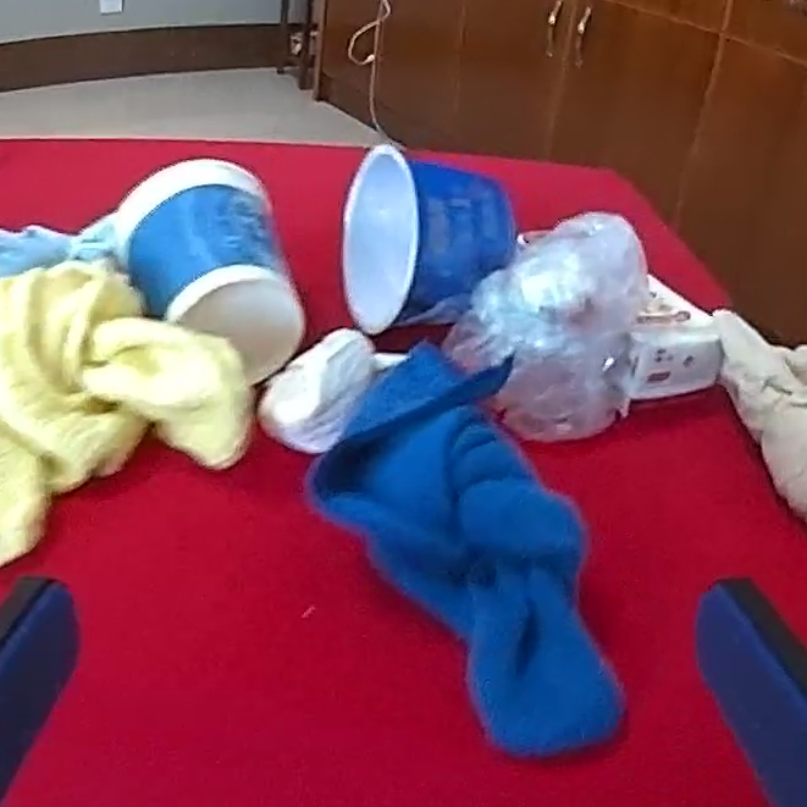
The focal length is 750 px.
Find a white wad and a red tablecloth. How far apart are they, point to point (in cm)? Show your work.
White wad: at (315, 385), depth ≈ 24.4 cm
Red tablecloth: at (220, 696), depth ≈ 18.0 cm
Gap across the image ≈ 8.3 cm
Depth gap = 24.4 - 18.0 = 6.4 cm
Distance = sqrt(gap across the image^2 + depth gap^2) = sqrt(8.3^2 + 6.4^2) = 10.5 cm
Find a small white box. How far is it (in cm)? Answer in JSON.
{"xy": [669, 359], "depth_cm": 28.8}
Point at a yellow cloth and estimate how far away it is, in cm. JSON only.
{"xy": [61, 404], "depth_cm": 23.4}
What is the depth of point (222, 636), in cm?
19.6
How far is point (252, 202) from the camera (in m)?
0.310
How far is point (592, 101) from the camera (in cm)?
140.2
